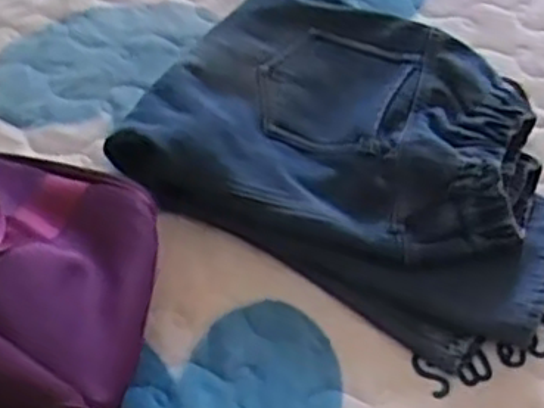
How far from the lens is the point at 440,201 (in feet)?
2.32

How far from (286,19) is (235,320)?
30.1 cm

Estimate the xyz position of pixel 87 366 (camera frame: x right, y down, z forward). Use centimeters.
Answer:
(-12.1, 10.7, 57.6)

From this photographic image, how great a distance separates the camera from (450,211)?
2.297ft

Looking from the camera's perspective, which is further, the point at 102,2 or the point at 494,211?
the point at 102,2

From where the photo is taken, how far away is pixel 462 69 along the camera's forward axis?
0.78 meters

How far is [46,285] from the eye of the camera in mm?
584

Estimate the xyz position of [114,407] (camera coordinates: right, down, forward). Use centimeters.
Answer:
(-10.6, 13.7, 58.8)

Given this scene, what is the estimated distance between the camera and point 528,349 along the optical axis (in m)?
0.68

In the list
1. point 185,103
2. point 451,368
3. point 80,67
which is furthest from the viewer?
point 80,67

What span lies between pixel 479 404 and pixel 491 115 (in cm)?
24.8

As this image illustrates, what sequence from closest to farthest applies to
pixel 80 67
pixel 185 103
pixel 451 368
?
pixel 451 368 → pixel 185 103 → pixel 80 67

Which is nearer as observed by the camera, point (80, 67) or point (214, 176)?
point (214, 176)

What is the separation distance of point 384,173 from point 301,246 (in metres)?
0.10

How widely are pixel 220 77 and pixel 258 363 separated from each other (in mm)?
265

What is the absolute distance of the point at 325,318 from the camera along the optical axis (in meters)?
0.70

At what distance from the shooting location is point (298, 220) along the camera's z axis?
0.71 metres

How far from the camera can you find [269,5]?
0.82 meters

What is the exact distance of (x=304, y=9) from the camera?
825 mm

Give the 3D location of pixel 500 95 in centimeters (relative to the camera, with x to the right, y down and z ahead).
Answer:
(20.2, -9.7, 75.0)

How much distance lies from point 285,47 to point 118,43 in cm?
17.0

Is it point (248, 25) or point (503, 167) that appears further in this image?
point (248, 25)

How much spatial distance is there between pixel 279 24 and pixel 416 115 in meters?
0.16
